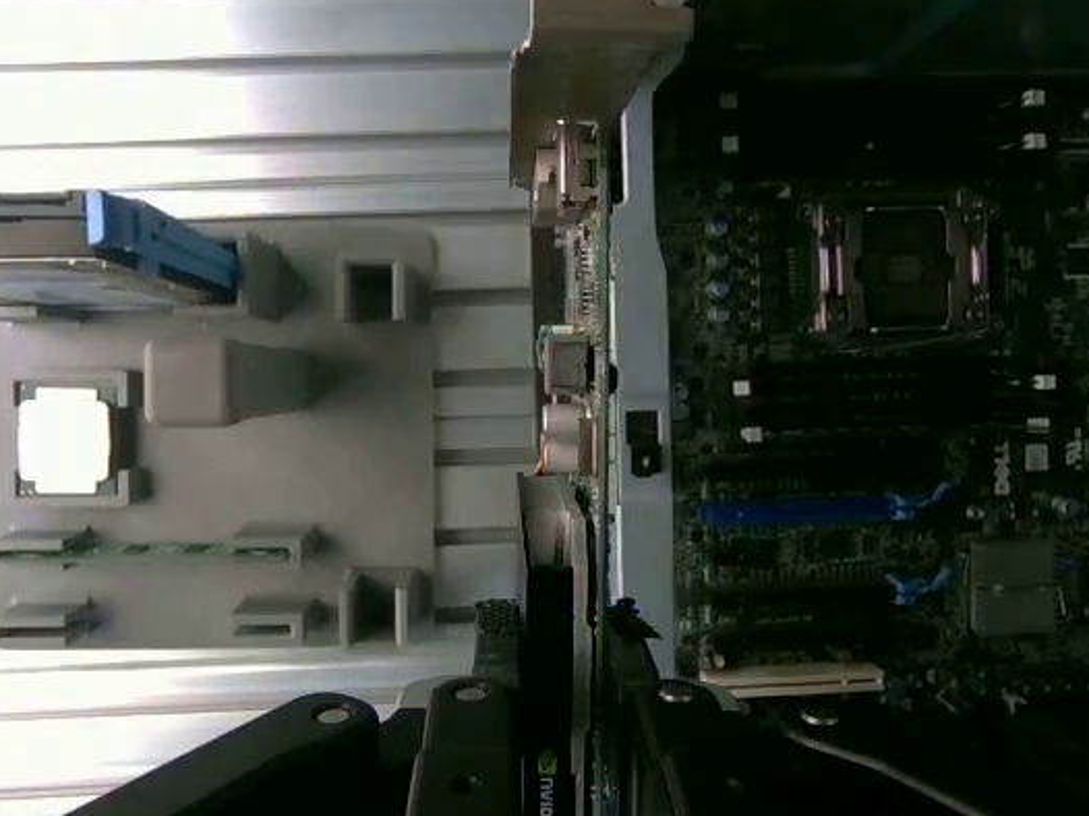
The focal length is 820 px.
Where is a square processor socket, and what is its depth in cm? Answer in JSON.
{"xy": [903, 259], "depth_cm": 39.5}
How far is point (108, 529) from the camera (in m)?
0.398
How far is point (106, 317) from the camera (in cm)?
39.6
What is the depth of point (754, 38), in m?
0.341
